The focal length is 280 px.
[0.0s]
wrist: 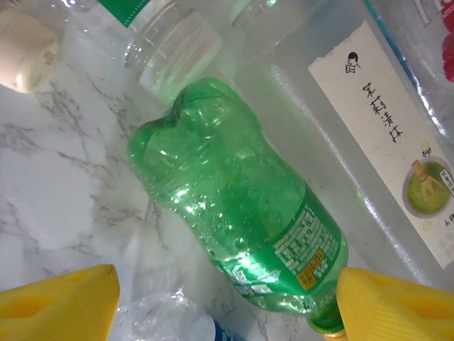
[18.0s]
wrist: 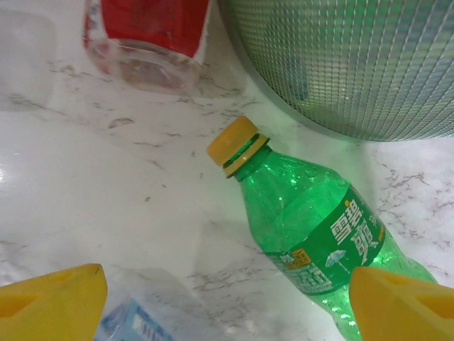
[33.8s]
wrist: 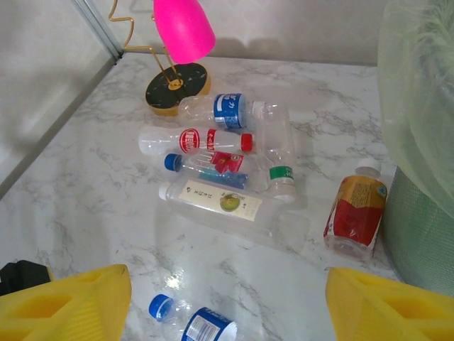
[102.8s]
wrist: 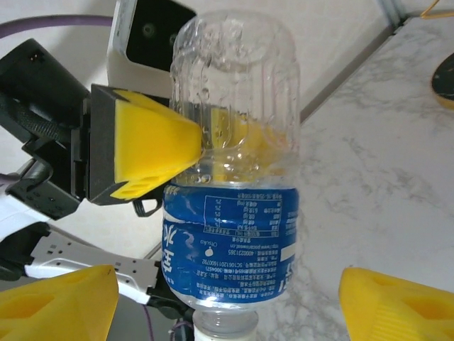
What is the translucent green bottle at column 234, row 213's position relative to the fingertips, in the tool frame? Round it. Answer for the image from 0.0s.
0in right, 0in up and 1in forward.

